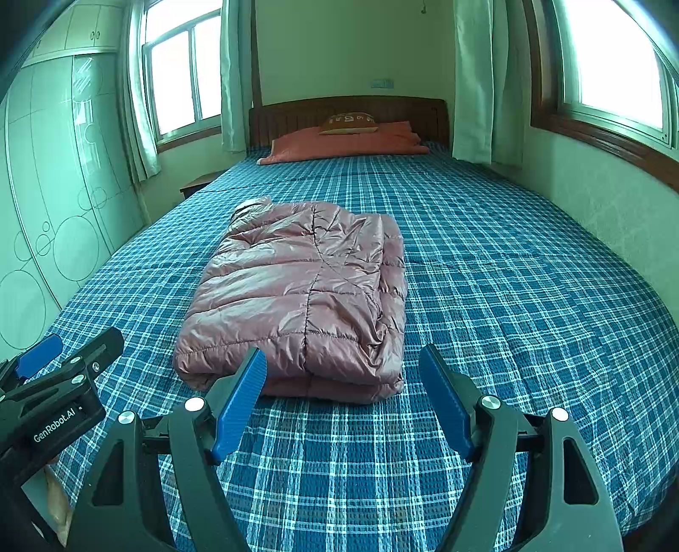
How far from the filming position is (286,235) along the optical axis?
381 millimetres

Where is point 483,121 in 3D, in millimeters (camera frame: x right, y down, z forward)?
(570, -653, 792)

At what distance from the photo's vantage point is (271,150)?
63.13 inches

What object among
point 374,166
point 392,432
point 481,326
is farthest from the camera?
point 374,166

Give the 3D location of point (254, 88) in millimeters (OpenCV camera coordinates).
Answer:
(-669, -1483, 1503)

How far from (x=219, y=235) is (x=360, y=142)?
114.5 centimetres

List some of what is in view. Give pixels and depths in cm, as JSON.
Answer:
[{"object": "pillow", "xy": [339, 142], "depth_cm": 139.2}, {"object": "bed", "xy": [509, 297], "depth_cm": 36.3}, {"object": "jacket", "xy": [297, 293], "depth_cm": 27.4}]

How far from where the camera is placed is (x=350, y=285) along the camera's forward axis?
0.28m

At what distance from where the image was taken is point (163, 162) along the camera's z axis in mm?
1723

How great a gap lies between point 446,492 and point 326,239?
1.099 ft

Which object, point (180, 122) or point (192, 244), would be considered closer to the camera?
point (192, 244)

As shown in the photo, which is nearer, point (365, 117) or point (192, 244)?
point (192, 244)

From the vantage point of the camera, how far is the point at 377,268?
1.036ft

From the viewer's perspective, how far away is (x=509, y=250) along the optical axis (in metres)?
0.48

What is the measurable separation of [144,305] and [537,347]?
0.64m

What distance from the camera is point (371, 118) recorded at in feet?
4.93

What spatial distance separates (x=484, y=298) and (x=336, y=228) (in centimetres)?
25.5

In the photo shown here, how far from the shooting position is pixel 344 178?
92.1cm
